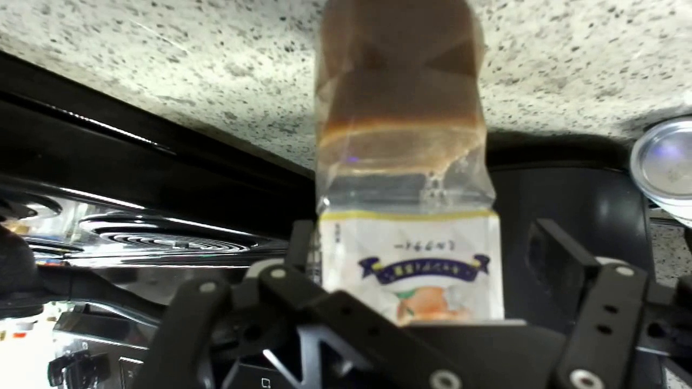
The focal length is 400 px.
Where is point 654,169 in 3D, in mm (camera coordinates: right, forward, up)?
(184, 239, 16)

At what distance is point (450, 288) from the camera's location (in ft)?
0.463

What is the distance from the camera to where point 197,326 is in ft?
0.301

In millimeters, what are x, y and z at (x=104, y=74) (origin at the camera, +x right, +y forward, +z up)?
(-130, 211, 65)

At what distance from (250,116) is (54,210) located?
192 millimetres

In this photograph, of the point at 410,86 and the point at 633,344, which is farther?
the point at 410,86

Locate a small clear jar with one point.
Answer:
(670,159)

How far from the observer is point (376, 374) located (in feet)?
0.247

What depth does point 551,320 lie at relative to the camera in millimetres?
240

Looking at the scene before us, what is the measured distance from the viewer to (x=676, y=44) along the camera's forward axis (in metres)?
0.169

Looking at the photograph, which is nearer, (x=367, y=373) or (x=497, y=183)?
(x=367, y=373)

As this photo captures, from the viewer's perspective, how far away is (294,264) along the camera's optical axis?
0.407 ft

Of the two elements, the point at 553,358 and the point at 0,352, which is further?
the point at 0,352

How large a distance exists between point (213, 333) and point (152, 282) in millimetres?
738

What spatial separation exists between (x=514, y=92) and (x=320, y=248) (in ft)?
0.467

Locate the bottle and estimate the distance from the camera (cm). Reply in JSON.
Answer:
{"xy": [403, 146], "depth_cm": 14.3}

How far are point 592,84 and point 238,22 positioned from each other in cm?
17.5

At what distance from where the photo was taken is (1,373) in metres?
1.024

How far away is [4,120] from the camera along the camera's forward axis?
0.195m
